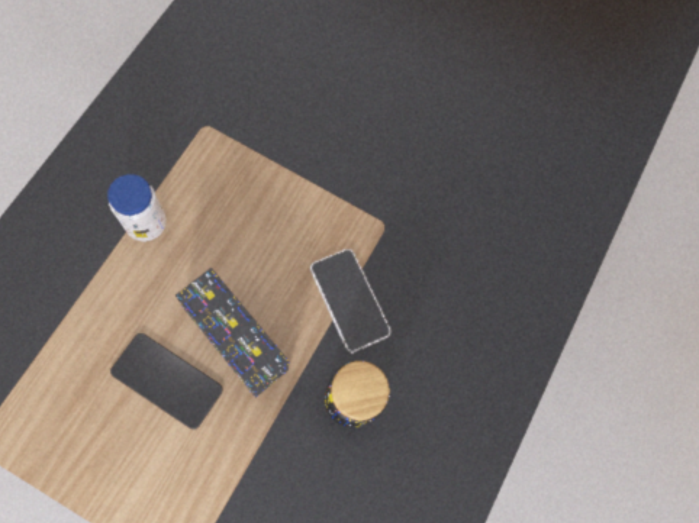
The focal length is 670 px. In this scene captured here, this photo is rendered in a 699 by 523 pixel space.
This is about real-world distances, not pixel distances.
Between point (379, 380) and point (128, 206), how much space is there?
1.368ft

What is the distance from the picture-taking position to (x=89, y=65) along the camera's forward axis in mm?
2086

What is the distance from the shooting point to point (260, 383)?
89.6cm

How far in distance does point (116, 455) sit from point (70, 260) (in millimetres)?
301

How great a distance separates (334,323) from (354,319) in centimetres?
3.2

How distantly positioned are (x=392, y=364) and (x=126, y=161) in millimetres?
530

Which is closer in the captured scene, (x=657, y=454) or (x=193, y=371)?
(x=193, y=371)

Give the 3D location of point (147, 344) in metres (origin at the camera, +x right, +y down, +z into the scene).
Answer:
(-0.296, 0.121, 0.985)

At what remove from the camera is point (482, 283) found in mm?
1069

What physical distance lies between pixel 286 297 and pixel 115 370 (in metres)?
0.27

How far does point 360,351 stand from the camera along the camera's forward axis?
1020 mm

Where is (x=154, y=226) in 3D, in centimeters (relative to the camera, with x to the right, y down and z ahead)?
(-29.1, -5.2, 99.8)

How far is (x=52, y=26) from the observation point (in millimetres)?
2114

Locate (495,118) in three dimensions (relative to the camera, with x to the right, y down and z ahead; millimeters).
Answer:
(250, -247, 1157)

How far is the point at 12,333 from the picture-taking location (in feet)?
3.22

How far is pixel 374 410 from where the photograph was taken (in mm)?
871

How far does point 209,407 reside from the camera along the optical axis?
0.97 metres

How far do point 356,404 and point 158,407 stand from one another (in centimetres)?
29.6

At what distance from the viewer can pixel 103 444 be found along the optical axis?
0.95m
